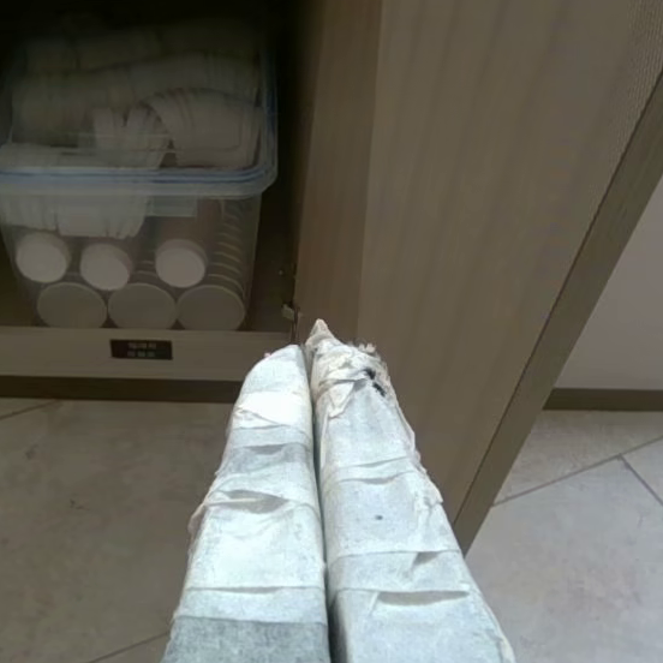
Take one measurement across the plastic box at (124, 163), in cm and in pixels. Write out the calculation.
Physical size: about 37.7 cm
Edge pixels: (124, 29), (124, 327)
Apparent size = 327 - 29 = 298 px
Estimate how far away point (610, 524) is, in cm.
88.4
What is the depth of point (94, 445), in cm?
93.5
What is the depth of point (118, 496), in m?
0.890
